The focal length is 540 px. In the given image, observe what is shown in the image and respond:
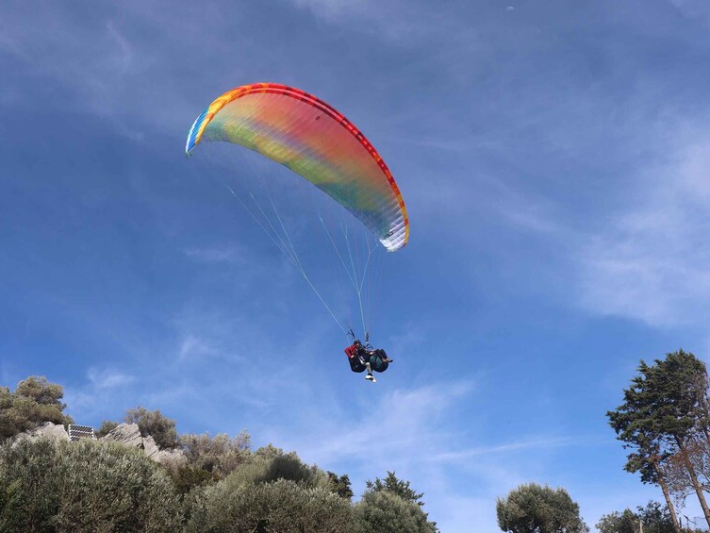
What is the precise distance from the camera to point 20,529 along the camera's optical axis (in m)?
16.0

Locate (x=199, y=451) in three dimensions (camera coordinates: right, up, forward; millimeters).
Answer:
(-13798, -16313, 47123)

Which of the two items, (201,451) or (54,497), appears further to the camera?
(201,451)

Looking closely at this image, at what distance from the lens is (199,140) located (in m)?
16.6

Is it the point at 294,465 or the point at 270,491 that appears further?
the point at 294,465

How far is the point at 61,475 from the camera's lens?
55.8 feet

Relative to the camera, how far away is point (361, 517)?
90.4 feet

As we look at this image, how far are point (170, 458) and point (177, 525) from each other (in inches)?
1022

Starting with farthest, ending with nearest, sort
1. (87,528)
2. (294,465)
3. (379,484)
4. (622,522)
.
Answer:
(622,522)
(379,484)
(294,465)
(87,528)

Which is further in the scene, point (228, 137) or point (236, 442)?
point (236, 442)

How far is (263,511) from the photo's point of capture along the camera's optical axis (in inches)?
783

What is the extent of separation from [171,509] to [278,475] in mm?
6489

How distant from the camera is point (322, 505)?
20.5 m

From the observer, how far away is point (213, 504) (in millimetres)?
20963

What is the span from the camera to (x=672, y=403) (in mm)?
48528

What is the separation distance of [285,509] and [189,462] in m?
28.2

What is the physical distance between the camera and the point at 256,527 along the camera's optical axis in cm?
1971

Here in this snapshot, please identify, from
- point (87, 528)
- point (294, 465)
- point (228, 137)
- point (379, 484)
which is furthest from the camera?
point (379, 484)

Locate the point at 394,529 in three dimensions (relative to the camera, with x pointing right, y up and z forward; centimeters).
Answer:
(197, -1319, 2695)

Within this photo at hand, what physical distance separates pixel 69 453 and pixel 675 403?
49.2m

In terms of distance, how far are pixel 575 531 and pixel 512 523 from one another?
5.70 m

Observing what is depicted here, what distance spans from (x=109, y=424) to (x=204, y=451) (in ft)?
30.9

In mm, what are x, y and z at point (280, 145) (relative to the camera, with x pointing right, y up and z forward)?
(-2898, 4694, 20676)
